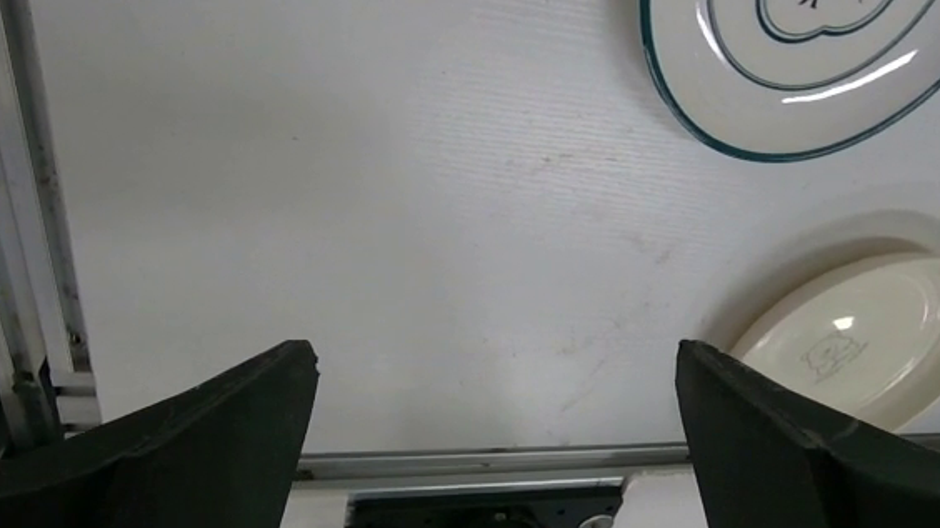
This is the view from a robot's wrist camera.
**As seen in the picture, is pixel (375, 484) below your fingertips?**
yes

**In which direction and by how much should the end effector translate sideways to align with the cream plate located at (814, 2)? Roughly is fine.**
right by 13 cm

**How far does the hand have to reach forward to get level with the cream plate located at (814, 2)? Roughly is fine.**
18 cm

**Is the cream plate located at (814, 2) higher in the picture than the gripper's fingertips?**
yes

